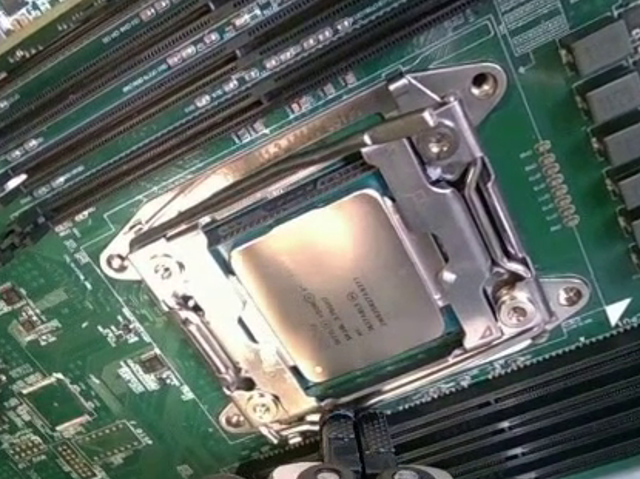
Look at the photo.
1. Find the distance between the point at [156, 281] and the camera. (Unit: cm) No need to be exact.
15 cm
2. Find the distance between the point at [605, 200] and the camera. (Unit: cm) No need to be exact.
14 cm
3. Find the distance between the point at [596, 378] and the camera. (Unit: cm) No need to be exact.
15 cm
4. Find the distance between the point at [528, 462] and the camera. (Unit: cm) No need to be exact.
17 cm
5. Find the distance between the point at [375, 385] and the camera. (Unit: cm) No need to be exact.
16 cm
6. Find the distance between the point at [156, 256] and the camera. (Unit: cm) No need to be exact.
14 cm
